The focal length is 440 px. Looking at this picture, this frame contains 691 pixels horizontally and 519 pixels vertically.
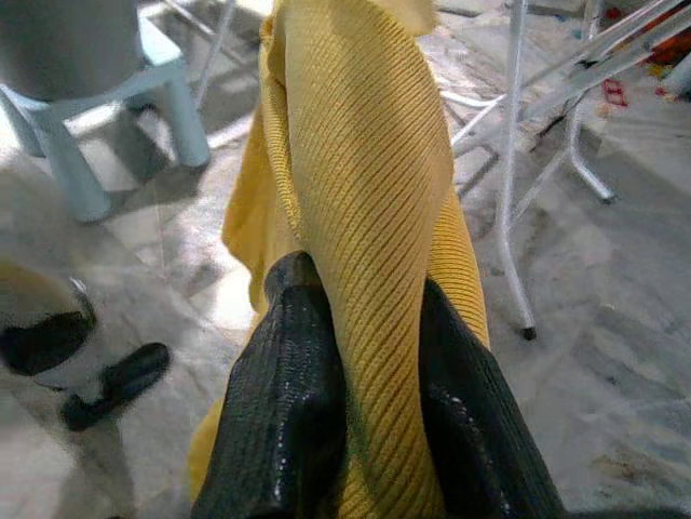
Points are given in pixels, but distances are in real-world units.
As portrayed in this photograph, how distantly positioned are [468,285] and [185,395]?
0.833 meters

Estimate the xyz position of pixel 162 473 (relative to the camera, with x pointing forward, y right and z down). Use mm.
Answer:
(746, -313, 374)

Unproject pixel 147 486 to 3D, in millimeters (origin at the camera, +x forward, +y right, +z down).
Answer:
(735, -334, 390)

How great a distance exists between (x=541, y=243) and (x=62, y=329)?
104.2cm

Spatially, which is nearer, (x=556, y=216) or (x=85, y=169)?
(x=85, y=169)

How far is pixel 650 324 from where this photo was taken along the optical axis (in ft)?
3.417

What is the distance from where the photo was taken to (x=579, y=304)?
1.037 m

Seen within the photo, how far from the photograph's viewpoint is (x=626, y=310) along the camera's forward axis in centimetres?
105.1

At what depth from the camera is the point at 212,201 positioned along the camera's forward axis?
1.024m

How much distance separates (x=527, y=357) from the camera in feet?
3.107

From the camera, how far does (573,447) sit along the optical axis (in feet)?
2.858

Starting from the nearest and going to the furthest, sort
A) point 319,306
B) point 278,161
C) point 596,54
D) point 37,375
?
point 319,306
point 278,161
point 37,375
point 596,54

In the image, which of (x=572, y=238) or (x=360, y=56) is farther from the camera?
(x=572, y=238)

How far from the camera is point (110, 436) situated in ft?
2.497

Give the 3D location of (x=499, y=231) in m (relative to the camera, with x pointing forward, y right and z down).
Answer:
(0.932, 0.330, -0.049)

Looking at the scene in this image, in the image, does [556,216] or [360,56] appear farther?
[556,216]

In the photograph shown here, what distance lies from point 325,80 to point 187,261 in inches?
36.68

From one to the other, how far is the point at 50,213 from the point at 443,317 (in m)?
1.101

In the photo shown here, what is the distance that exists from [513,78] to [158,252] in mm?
782

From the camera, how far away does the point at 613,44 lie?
0.867 m

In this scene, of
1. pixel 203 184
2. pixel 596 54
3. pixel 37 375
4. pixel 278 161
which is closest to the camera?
pixel 278 161

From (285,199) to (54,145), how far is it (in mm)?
925

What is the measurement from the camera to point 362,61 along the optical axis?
0.241 ft
